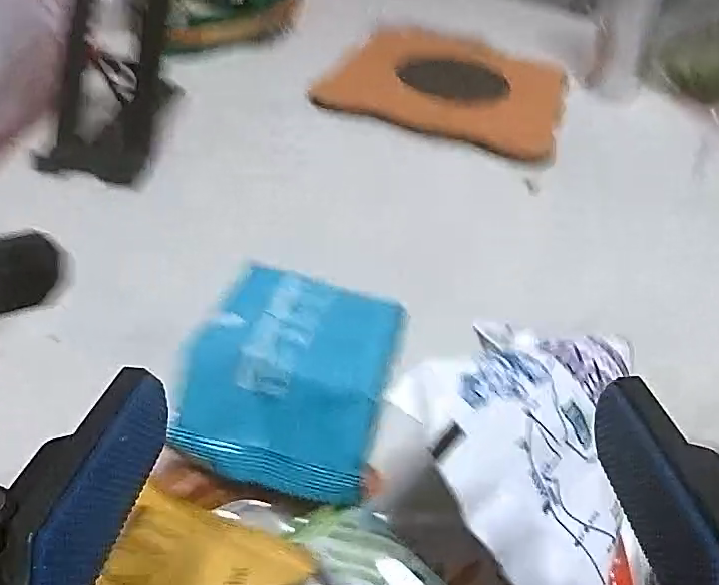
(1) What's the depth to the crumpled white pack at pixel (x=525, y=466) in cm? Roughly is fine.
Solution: About 17 centimetres
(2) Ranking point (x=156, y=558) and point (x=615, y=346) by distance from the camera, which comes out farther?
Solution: Point (x=615, y=346)
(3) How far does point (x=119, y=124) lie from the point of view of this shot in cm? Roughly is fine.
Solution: About 39 centimetres
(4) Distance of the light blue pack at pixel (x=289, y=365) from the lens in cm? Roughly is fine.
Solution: About 20 centimetres
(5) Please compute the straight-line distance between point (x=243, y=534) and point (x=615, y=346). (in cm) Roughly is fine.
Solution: About 15 centimetres
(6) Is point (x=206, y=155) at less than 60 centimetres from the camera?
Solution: Yes
